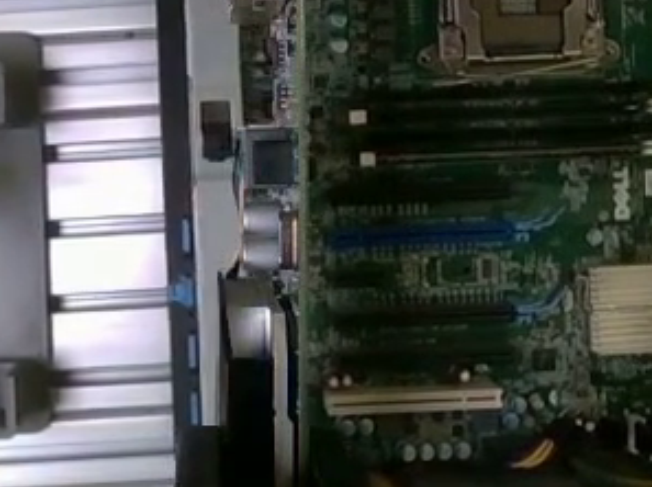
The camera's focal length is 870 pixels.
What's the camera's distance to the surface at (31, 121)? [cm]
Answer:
roughly 42.5cm
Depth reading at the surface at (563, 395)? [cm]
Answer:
roughly 46.3cm
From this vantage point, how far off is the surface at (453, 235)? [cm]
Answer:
roughly 44.5cm
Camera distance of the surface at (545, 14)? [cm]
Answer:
roughly 44.3cm
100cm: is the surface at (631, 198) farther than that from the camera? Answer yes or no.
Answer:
no
